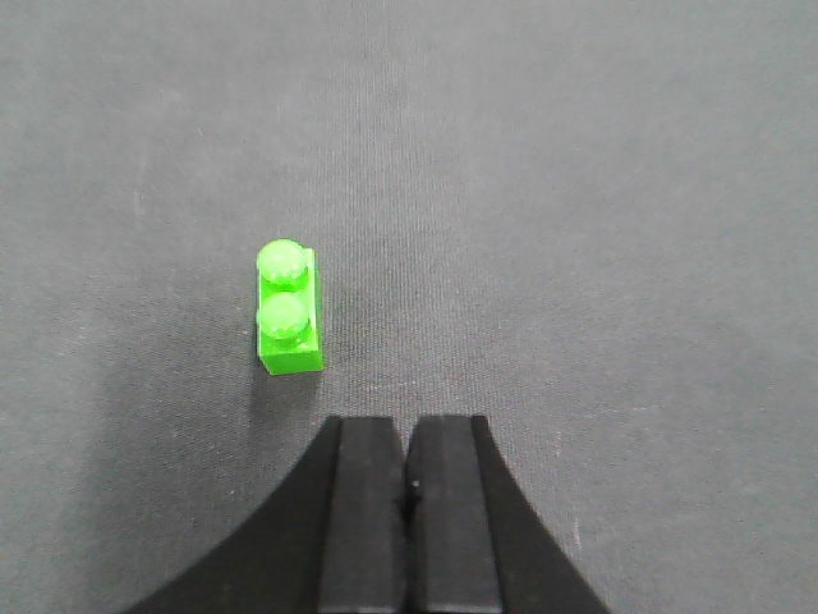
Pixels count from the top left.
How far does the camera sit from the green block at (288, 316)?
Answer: 32.1 cm from the camera.
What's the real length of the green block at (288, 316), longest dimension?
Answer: My estimate is 7.4 cm.
